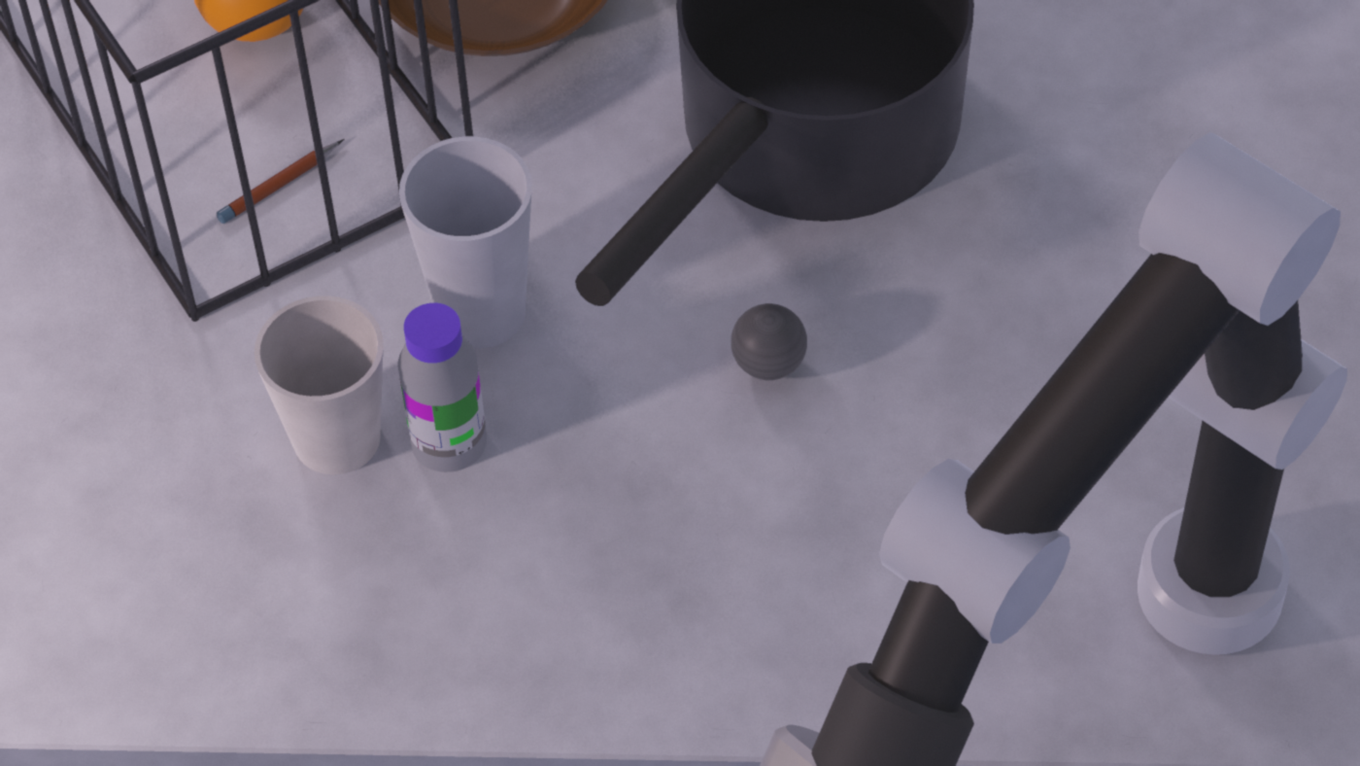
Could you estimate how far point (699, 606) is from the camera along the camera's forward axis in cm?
167.7

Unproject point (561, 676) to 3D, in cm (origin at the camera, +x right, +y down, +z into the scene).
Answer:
(-6.3, 15.4, 165.4)

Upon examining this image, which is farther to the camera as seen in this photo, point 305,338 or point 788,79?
point 788,79

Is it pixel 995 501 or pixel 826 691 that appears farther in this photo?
pixel 826 691

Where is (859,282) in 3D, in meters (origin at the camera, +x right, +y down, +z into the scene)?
(0.103, -0.058, 1.797)

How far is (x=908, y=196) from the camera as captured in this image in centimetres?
183.0

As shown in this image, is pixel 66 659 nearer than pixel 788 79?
Yes

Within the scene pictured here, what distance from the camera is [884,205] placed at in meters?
1.823

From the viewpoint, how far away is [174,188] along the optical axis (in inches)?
72.74

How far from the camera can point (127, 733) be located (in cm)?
164.0

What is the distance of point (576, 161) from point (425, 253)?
17.6cm

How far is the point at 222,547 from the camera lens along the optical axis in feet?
5.592

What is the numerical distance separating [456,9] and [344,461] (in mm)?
254

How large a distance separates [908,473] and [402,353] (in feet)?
0.935

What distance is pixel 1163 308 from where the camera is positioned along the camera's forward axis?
1344 mm

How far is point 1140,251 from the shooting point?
1806 mm

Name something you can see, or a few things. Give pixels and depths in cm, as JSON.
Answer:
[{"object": "bottle", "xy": [441, 390], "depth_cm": 166.6}, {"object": "pen", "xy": [274, 184], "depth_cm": 183.8}]

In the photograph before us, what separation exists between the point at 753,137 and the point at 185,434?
35.6cm
